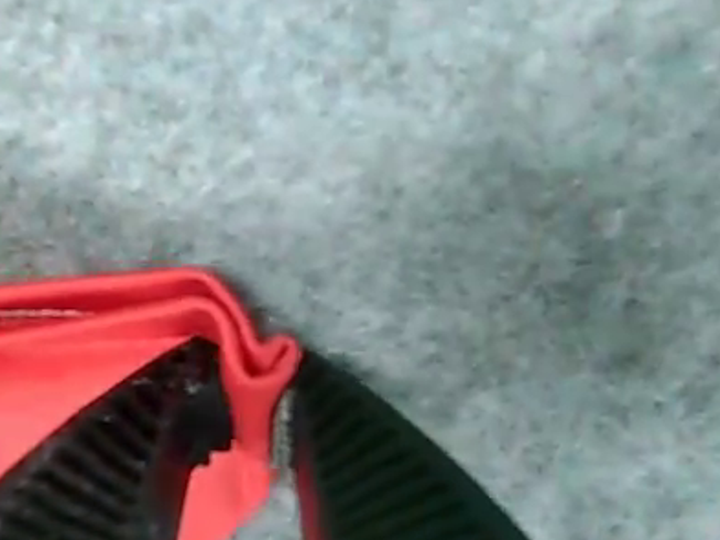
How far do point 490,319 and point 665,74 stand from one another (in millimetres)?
37

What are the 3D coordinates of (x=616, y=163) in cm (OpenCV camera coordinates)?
(3.1, -1.3, 10.3)

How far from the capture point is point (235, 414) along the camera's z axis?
11.4 cm

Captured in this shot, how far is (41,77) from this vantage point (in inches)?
3.72

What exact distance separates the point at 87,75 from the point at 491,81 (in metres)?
0.047

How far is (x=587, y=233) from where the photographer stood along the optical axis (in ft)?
0.353

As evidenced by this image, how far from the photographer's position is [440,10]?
0.092 m

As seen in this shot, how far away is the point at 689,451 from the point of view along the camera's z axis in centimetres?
12.7

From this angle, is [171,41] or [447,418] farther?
[447,418]

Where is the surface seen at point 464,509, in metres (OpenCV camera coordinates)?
(0.012, 0.027, 0.095)

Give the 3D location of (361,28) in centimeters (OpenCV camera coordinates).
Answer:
(0.0, -2.7, 9.3)

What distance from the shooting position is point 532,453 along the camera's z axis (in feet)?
0.415

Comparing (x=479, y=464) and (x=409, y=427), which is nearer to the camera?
(x=409, y=427)

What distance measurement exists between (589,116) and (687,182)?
16mm

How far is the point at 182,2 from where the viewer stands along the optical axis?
0.297 ft

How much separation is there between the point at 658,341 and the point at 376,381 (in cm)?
3.8

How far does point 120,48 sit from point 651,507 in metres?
0.102

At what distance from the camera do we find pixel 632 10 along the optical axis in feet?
0.305

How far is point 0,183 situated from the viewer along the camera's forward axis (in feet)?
0.332

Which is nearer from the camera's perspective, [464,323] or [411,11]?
[411,11]

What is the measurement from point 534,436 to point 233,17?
0.073 m
